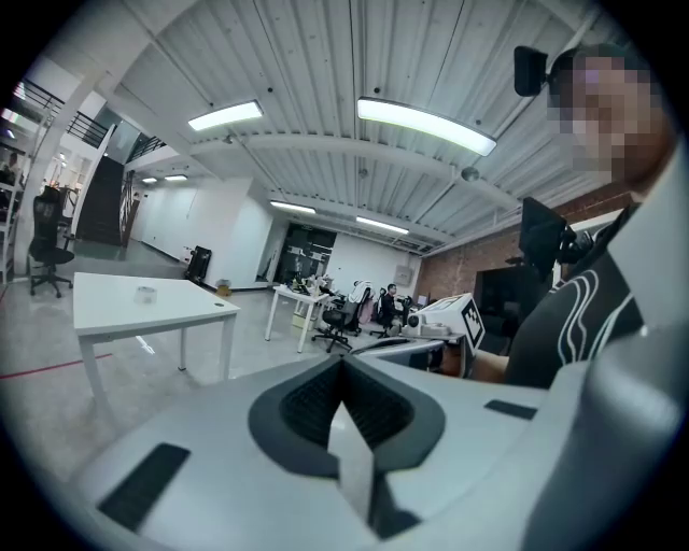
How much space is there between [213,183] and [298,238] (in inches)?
109.32

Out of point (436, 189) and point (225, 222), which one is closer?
point (436, 189)

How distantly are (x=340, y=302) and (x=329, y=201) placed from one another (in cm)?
240.2

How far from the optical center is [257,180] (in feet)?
10.891

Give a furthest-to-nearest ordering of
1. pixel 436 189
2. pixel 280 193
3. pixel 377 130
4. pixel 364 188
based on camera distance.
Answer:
pixel 280 193
pixel 364 188
pixel 436 189
pixel 377 130

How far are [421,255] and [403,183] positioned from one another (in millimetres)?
2629

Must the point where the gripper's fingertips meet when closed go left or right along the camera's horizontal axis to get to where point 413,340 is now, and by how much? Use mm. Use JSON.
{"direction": "right", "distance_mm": 76}

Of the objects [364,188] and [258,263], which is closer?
[364,188]

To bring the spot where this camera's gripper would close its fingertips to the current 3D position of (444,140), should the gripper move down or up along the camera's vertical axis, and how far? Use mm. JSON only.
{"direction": "up", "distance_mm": 1554}

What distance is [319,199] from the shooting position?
12.203ft

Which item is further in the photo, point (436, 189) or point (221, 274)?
point (221, 274)

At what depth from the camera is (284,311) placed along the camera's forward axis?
11.381 feet

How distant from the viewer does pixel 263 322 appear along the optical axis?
2.569 metres

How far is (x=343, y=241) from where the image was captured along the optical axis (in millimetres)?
4573

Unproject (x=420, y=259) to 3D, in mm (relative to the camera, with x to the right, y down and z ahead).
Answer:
(2248, -459, 4537)

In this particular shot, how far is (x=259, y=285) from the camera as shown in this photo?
464.2 centimetres

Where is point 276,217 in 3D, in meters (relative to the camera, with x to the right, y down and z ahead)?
(-2.050, -1.731, 4.522)

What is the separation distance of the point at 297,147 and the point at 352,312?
2.503m

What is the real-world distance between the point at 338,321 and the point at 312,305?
0.601 meters

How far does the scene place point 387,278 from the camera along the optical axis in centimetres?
453.3

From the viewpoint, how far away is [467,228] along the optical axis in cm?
291.0

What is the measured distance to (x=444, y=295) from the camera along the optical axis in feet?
10.280

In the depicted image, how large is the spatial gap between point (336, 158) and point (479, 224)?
114.98 inches

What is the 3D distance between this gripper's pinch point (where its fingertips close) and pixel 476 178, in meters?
2.018

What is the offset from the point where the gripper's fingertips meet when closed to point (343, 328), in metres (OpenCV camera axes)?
(-0.015, 0.757, 2.277)

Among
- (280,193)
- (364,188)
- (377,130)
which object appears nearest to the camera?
(377,130)

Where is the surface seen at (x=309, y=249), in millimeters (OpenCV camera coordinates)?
(-1000, -754, 4558)
